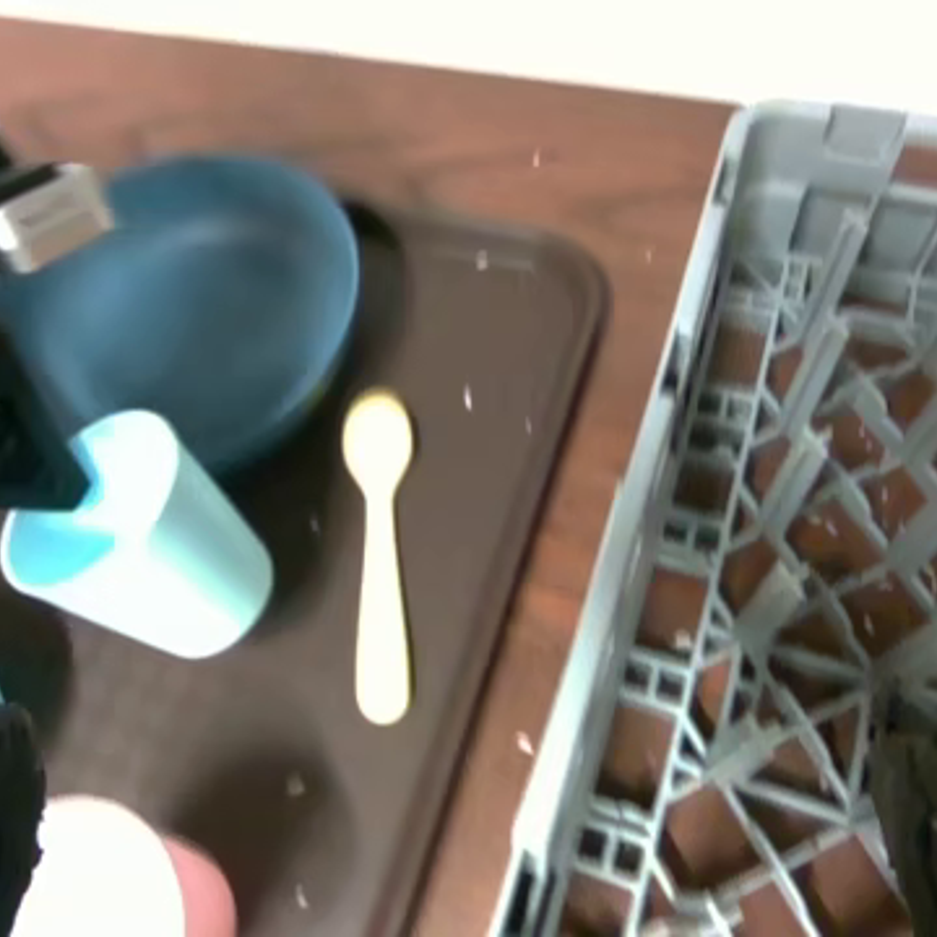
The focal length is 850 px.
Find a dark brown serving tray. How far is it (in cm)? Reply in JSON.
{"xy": [183, 737], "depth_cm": 36.5}
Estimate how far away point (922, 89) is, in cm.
45.3
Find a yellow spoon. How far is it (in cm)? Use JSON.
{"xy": [376, 425], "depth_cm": 41.9}
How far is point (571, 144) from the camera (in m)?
0.500
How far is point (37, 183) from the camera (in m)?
0.279
